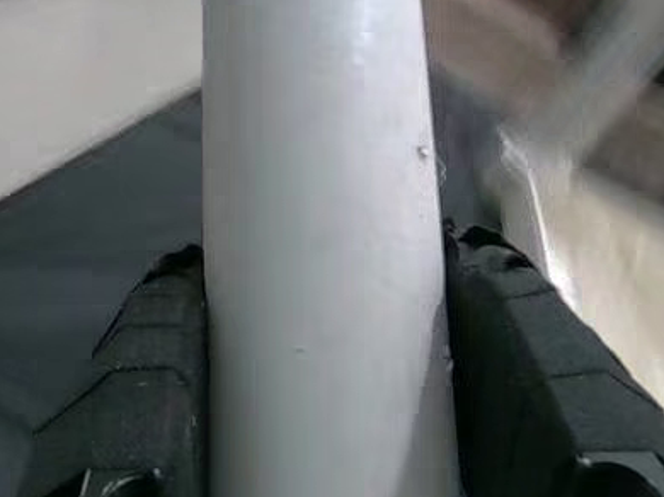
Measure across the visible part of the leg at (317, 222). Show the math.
Physical size ≈ 3.0 cm
Opposite edges: (203, 222), (440, 222)
Apparent size = 440 - 203 = 237 px
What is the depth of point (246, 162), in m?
0.083
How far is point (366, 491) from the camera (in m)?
0.072
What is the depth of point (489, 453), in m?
0.073
